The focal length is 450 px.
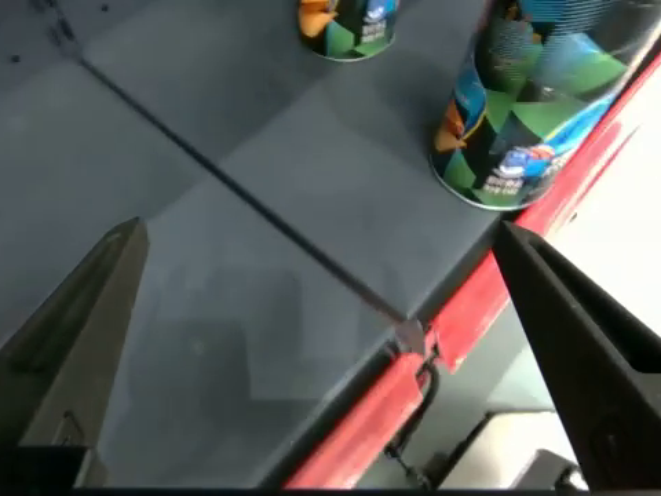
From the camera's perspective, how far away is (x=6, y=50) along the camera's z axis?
0.271 metres

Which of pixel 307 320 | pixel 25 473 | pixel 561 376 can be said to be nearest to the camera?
pixel 25 473

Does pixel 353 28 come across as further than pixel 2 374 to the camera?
Yes

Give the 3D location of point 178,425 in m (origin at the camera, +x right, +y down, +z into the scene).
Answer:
(-0.066, 0.077, 0.191)

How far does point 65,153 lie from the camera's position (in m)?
0.263

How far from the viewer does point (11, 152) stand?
0.263 m

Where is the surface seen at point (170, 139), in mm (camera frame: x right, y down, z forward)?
(-98, -65, 270)

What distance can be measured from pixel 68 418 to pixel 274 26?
1.010 ft

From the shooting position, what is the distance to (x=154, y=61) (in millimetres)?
303

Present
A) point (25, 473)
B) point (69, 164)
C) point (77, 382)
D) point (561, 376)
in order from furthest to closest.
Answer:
point (69, 164), point (561, 376), point (77, 382), point (25, 473)

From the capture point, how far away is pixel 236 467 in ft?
0.601

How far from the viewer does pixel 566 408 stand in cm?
10.0

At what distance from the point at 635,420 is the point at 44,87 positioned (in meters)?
0.347

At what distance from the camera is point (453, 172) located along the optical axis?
249mm

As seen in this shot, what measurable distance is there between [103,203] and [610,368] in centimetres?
24.4

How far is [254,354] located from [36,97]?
0.231 meters

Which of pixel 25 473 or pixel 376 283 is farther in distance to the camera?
pixel 376 283

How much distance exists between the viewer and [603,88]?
0.624 feet

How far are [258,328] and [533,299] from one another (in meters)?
0.132

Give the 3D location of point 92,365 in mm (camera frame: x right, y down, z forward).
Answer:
(-47, 23, 85)

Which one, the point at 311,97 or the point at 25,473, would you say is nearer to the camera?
the point at 25,473

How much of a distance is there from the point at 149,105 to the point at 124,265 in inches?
8.42

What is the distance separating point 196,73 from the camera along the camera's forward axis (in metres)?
0.298
